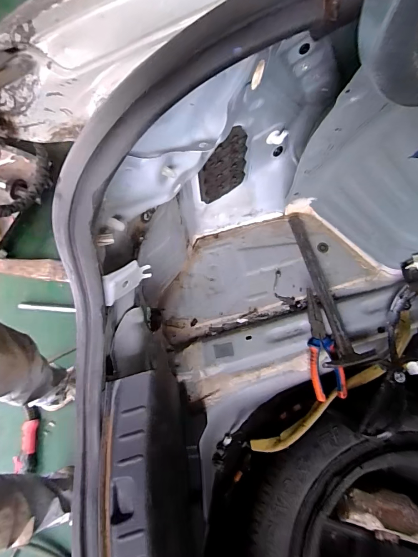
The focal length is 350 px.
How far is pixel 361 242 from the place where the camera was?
26.76 inches

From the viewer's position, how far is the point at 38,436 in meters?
1.067

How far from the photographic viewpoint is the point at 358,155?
57.6cm

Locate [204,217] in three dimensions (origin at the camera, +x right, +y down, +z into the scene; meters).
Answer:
(-0.010, -0.128, 0.722)

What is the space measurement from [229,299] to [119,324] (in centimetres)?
29.8

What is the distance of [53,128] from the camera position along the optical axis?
0.813 feet

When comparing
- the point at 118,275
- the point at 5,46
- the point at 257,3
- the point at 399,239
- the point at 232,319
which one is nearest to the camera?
the point at 257,3

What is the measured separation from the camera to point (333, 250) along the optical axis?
28.34 inches

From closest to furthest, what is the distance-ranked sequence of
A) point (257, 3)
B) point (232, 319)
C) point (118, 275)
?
point (257, 3) → point (118, 275) → point (232, 319)

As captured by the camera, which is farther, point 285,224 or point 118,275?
point 285,224

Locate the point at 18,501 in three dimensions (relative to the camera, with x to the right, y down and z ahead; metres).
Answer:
(-0.355, 0.415, 0.644)

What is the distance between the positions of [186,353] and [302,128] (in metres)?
0.503

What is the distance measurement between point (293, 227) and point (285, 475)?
0.471 metres

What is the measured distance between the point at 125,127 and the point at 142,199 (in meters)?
0.142

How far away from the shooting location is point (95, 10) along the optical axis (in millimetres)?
202

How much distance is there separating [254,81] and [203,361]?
0.456 meters

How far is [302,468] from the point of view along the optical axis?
584 millimetres

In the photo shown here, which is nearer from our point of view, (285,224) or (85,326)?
(85,326)

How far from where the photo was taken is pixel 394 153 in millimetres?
525

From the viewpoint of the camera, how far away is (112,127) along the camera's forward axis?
200 mm

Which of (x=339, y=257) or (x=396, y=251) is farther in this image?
(x=339, y=257)

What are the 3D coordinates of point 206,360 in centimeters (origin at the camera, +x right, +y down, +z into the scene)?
(-0.5, 15.2, 64.2)
